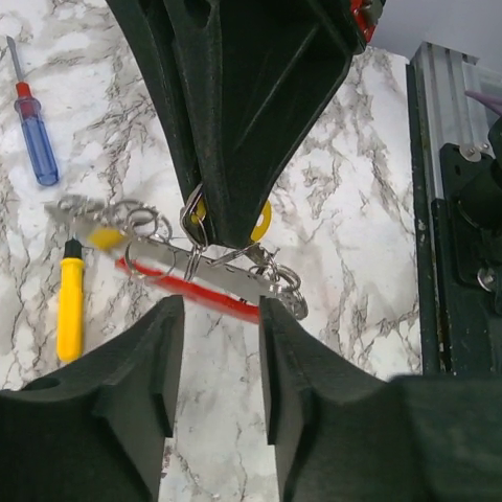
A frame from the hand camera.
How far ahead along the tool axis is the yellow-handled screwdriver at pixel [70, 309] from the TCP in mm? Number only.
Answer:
89
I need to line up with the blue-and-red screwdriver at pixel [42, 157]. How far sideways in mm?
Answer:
left 173
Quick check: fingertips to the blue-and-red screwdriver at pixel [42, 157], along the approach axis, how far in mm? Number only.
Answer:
225
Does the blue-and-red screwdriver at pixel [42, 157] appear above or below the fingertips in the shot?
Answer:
above
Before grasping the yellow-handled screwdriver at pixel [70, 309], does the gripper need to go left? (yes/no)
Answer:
yes
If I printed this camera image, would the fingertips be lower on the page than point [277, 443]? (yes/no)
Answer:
no
